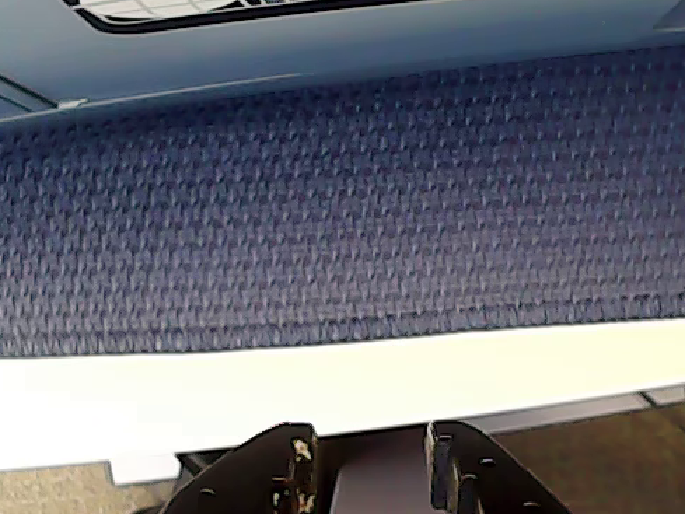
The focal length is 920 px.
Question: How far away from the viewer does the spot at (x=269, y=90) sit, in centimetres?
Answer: 27.8 centimetres

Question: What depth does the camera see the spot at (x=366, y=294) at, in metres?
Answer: 0.282 metres

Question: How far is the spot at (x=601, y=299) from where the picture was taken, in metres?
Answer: 0.281 metres

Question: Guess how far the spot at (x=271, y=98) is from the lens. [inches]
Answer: 10.9 inches

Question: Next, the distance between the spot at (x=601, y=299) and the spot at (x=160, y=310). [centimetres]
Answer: 13.7 centimetres

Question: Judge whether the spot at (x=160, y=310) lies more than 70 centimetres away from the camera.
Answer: no

